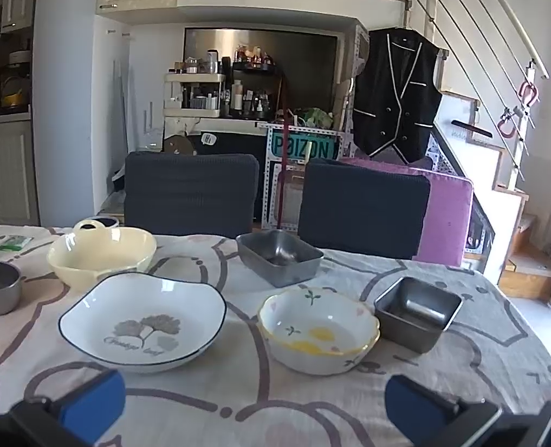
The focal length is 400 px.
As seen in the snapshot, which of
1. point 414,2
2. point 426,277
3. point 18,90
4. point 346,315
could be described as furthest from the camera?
point 18,90

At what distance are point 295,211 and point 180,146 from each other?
0.761 m

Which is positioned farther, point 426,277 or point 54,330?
point 426,277

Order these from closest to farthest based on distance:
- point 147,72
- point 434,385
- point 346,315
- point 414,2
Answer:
point 434,385 → point 346,315 → point 414,2 → point 147,72

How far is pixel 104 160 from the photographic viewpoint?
2382 mm

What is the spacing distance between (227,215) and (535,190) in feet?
8.375

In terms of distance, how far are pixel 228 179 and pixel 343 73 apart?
5.217 ft

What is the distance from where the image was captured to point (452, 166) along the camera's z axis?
7.056ft

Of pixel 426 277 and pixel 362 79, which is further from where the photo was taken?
pixel 362 79

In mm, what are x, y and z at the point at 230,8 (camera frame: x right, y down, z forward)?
(-226, -1188, 1975)

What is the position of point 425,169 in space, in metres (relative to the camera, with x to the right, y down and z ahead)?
(0.792, -0.304, 2.040)

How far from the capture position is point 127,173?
1.115 meters

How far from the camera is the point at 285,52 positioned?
2.442 m

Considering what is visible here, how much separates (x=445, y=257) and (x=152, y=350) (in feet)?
6.306

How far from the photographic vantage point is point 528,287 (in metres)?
2.353

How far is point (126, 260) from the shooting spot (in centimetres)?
63.3

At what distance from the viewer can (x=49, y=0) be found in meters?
1.873

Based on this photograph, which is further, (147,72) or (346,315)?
(147,72)

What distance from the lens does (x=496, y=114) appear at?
2048 millimetres

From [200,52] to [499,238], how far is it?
2.223 meters

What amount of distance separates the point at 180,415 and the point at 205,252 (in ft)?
1.297

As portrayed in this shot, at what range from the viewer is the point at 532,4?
217.2 cm

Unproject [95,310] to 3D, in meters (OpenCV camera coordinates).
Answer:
(-0.234, 0.108, 0.478)
